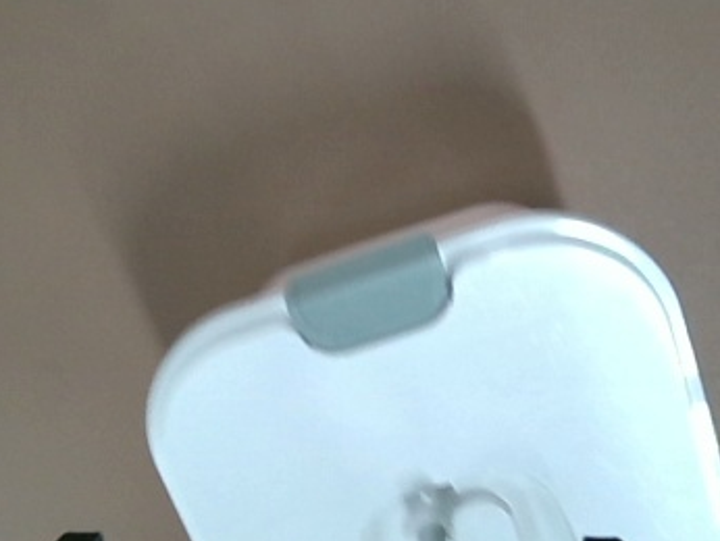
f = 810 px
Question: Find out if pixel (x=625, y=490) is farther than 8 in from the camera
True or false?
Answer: true

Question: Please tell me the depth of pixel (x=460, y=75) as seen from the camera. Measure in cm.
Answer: Pixel (x=460, y=75) sits about 45 cm away.

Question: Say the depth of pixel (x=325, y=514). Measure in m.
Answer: Approximately 0.36 m.

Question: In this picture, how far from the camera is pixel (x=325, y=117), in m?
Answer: Estimated at 0.46 m.

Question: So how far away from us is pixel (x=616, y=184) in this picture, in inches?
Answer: The camera is 18 in from pixel (x=616, y=184).

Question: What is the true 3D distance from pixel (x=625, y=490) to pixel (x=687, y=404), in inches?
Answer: ~2 in

